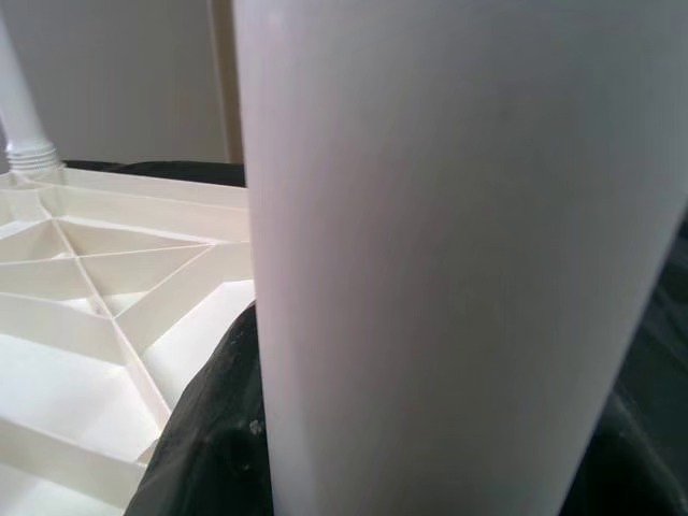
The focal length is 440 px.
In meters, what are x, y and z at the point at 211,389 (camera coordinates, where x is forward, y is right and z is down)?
(0.062, -0.019, 0.020)

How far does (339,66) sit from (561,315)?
3.8 cm

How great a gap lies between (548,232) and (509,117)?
0.013 meters

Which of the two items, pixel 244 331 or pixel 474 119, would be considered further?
pixel 244 331

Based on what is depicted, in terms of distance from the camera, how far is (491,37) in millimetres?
40

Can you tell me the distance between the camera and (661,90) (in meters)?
0.043

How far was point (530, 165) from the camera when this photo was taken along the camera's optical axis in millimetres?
44

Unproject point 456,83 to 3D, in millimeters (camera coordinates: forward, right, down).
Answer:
(42, 11, -16)

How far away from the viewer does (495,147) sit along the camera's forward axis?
44mm

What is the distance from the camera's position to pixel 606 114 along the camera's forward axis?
43 mm

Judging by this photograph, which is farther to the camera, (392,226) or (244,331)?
(244,331)

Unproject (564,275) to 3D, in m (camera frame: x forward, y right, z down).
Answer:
(0.049, 0.025, 0.003)

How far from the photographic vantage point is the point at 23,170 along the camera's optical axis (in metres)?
0.418

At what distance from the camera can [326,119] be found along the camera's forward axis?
4.8 centimetres

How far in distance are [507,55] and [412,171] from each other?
0.55 inches

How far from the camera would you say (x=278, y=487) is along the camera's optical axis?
62 mm

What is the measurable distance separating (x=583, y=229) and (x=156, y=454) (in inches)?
2.36

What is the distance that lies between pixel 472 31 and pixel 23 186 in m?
0.490

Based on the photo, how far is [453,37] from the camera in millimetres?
40

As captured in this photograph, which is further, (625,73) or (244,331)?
(244,331)
